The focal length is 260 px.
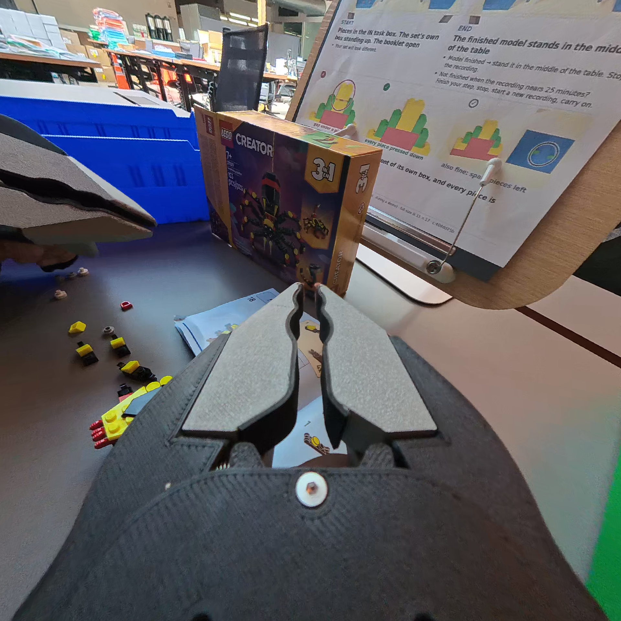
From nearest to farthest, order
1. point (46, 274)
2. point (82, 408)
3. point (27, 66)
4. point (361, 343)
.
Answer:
point (361, 343) → point (82, 408) → point (46, 274) → point (27, 66)

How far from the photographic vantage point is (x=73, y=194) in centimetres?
16.8

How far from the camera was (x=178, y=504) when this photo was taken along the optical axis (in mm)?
47

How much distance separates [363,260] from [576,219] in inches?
7.78

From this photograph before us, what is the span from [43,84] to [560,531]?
2138mm

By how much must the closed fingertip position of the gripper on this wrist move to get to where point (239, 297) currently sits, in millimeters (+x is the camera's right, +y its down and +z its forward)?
(-73, 1, 115)

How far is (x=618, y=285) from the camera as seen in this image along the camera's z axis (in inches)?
49.63

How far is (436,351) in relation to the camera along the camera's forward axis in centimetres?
24.5

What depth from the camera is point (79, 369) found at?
191 millimetres

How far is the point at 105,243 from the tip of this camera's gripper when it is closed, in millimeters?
298

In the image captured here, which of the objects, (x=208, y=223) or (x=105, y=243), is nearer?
(x=105, y=243)

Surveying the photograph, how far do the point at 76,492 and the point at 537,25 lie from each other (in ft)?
1.390

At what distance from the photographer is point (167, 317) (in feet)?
0.780

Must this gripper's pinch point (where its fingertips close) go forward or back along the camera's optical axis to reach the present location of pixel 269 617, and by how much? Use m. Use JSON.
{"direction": "back", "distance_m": 0.116}

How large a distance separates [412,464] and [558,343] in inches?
12.67

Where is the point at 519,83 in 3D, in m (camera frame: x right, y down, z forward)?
(0.157, -0.171, 0.196)

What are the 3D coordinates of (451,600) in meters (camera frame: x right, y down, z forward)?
(0.020, 0.042, 0.038)

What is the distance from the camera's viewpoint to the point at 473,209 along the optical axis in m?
0.215

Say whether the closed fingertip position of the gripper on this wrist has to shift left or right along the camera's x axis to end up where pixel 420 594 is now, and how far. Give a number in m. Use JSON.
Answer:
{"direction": "right", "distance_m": 0.017}

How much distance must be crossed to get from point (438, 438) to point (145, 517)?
63mm

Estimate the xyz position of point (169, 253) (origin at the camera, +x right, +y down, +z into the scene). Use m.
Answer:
(-0.168, -0.068, 0.310)

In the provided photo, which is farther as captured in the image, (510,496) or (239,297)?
(239,297)

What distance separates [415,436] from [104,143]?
37.7 cm

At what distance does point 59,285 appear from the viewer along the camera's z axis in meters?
0.250

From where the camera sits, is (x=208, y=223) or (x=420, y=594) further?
(x=208, y=223)

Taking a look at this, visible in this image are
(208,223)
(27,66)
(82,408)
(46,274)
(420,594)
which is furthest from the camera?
(27,66)

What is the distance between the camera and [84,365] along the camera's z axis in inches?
7.58
